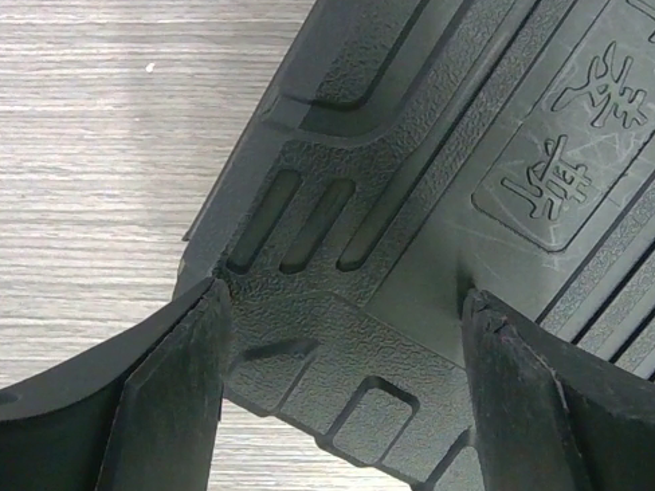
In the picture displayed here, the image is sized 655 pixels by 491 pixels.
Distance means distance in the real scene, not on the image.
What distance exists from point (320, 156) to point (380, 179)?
0.61 inches

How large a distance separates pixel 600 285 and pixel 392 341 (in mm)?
55

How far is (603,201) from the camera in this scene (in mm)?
137

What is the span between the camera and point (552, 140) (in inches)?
5.25

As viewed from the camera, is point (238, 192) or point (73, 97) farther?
point (73, 97)

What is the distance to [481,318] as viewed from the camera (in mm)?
121

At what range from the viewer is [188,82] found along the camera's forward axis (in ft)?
0.657

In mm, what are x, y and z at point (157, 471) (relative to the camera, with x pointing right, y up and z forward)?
(-26, -35, 93)

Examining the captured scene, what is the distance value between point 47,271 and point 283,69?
0.461 ft

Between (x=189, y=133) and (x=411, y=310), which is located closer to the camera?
(x=411, y=310)

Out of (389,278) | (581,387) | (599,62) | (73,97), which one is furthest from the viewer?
(73,97)

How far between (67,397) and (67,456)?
0.040 feet

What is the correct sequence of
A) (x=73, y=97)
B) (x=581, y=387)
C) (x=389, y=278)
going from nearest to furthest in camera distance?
(x=581, y=387) < (x=389, y=278) < (x=73, y=97)

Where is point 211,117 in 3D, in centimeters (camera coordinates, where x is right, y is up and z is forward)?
(-4.0, 4.5, 20.3)

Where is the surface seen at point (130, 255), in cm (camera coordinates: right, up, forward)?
(-7.4, -0.4, 22.3)

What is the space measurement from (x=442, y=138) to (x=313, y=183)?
3.2 cm

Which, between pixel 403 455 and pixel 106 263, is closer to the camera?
pixel 403 455

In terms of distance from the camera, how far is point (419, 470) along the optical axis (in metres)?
0.166

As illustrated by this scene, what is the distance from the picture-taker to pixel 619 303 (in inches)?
5.72

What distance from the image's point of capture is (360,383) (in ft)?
0.515

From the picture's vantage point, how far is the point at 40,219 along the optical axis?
0.220 meters

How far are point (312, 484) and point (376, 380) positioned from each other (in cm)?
11.9

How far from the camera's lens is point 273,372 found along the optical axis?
0.515 ft
